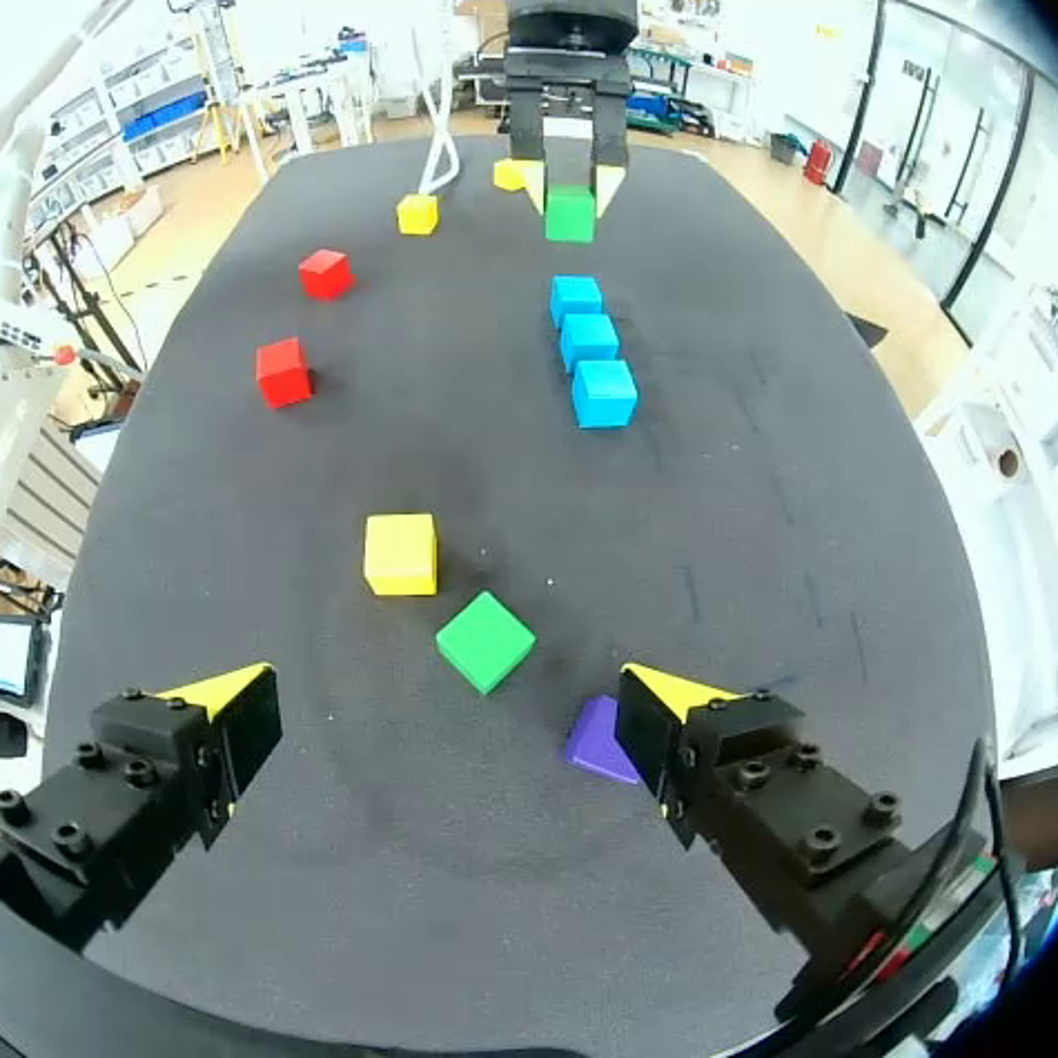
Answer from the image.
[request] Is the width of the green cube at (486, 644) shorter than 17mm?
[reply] No
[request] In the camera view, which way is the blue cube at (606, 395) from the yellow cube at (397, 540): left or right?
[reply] Right
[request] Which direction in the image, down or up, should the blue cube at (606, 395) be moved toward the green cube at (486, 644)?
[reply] Down
